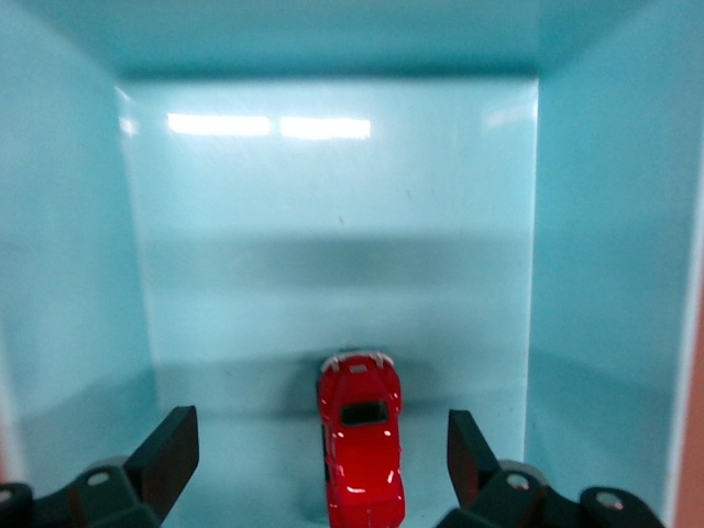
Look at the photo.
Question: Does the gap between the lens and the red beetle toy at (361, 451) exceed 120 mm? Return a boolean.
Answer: True

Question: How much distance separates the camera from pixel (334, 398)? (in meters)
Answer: ~0.213 m.

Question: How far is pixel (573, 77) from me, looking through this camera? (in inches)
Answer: ~7.7 in.

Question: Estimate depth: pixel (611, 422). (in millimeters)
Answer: ~188 mm.

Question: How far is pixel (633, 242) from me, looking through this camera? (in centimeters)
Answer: ~17.0 cm.

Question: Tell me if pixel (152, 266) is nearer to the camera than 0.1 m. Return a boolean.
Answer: False

